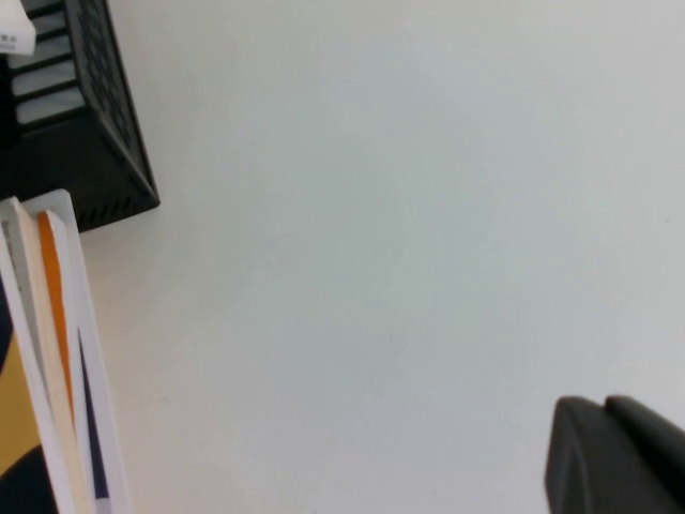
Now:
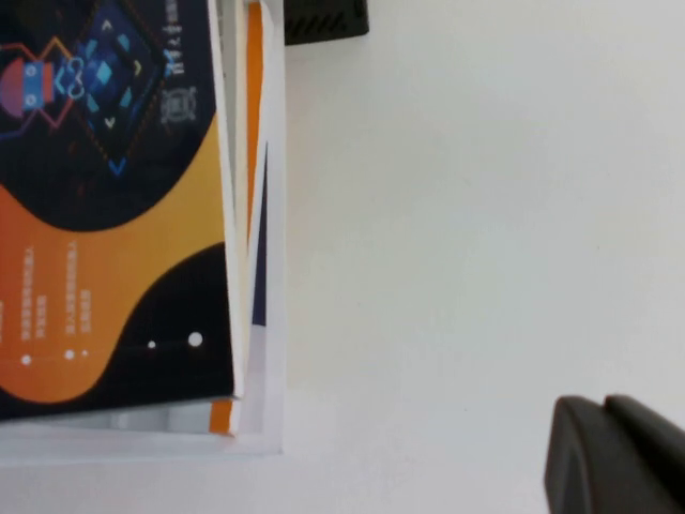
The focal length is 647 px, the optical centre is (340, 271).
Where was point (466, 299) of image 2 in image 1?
[292, 414]
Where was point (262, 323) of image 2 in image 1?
[106, 495]
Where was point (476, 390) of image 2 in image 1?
[319, 494]
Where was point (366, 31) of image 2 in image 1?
[157, 204]
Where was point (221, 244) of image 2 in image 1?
[38, 448]
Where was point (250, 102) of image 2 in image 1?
[54, 300]
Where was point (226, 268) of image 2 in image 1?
[47, 466]
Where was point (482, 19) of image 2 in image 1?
[253, 172]
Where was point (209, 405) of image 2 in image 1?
out of view
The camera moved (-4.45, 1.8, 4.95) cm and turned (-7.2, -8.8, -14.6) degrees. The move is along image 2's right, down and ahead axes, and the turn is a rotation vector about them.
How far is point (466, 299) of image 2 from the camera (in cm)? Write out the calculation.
In image 1: (292, 414)
Lens distortion: small
Without the rotation = (292, 414) rotated by (7.2, 8.8, 14.6) degrees = (367, 327)
Disparity in x = 367 - 466 = -99 px
Pixels from centre = 367 - 340 = 27 px
Depth = (focal length × move right - pixels from centre × move ahead) / disparity = (647 × (-4.45) - 27 × 4.95) / (-99) = (-2879.15 - 133.65) / (-99) = -3012.8 / (-99) = 30.4 cm
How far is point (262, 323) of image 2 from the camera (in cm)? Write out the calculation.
In image 1: (106, 495)
Lens distortion: small
Without the rotation = (106, 495) rotated by (7.2, 8.8, 14.6) degrees = (183, 352)
Disparity in x = 183 - 262 = -79 px
Pixels from centre = 183 - 340 = -157 px
Depth = (focal length × move right - pixels from centre × move ahead) / disparity = (647 × (-4.45) - (-157) × 4.95) / (-79) = (-2879.15 - (-777.15)) / (-79) = -2102 / (-79) = 26.6 cm
